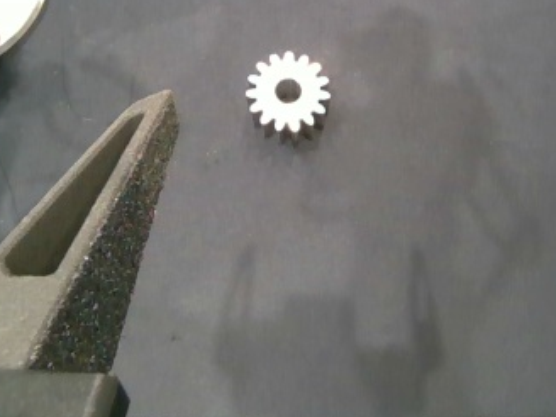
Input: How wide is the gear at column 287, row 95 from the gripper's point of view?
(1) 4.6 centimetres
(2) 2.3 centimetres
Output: 1
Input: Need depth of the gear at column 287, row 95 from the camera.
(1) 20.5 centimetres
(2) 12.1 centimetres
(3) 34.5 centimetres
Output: 3
